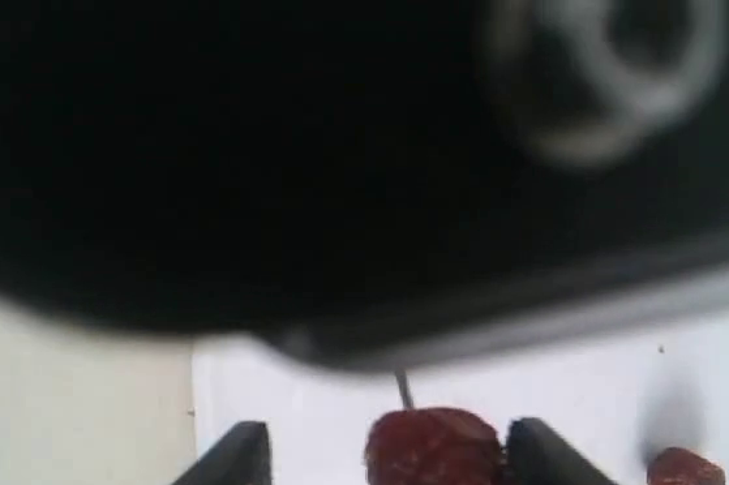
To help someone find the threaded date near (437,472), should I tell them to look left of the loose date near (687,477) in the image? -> yes
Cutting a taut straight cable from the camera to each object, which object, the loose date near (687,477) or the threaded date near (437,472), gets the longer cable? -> the loose date
